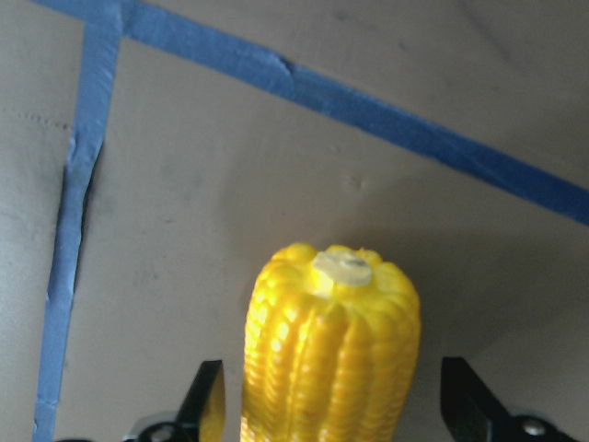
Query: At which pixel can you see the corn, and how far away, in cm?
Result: (331, 350), 10.5 centimeters
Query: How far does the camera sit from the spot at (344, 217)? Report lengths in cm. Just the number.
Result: 13.7
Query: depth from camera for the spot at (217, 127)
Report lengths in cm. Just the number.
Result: 12.7
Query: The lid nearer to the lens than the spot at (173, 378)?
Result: Not in frame.
